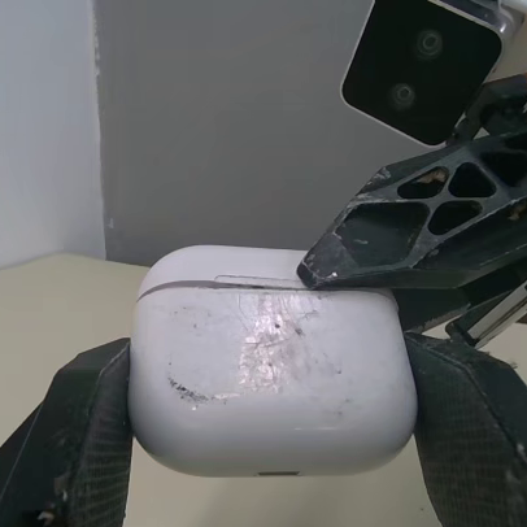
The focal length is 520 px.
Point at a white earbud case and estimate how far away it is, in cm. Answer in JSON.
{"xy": [269, 370], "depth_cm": 8.4}
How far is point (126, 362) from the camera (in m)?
0.09
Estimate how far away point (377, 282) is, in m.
0.09
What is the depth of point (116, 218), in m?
0.87
